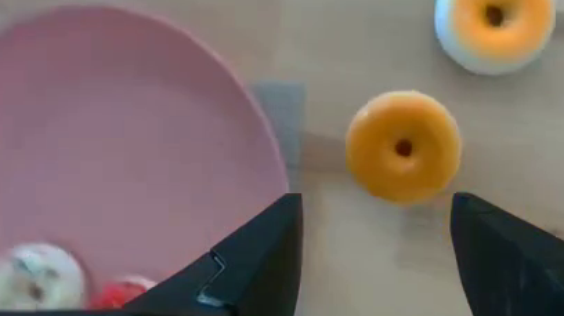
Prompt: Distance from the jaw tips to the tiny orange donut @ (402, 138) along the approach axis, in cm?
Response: approx. 8.7cm

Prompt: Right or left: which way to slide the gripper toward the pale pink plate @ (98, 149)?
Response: left

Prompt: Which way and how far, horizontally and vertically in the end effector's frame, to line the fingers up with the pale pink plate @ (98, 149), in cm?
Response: left 13.6cm / down 2.9cm

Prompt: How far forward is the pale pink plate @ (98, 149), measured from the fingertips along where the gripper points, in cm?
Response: approx. 11.7cm

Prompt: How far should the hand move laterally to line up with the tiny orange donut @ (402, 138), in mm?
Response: right 15mm

